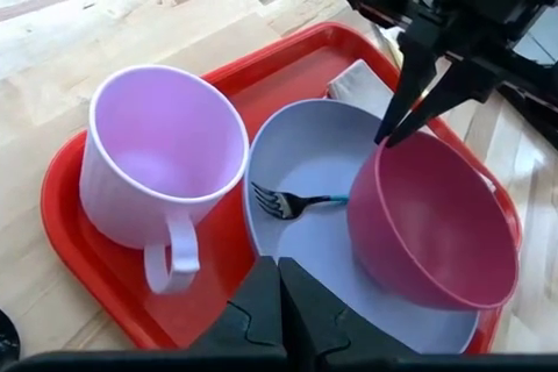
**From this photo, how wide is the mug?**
About 2.7 inches

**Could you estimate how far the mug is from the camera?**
About 10.3 inches

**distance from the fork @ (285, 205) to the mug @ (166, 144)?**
About 4.4 inches

